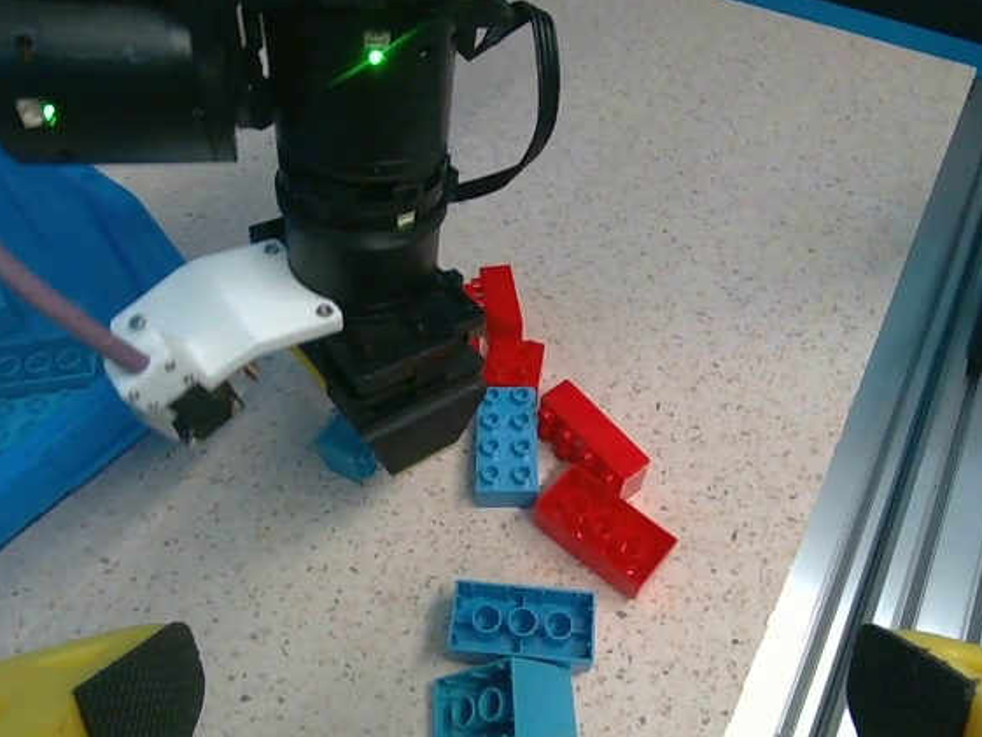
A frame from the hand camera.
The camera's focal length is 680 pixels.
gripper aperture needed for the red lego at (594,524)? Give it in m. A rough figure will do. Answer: 0.04 metres
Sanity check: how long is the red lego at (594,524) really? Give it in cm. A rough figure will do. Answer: 6 centimetres
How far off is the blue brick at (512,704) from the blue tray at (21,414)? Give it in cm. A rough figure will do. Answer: 30 centimetres
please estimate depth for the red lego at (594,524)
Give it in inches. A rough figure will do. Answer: 13 inches
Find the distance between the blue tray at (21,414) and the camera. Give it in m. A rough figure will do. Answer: 0.36 metres
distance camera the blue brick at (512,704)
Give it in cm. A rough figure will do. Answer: 28 centimetres
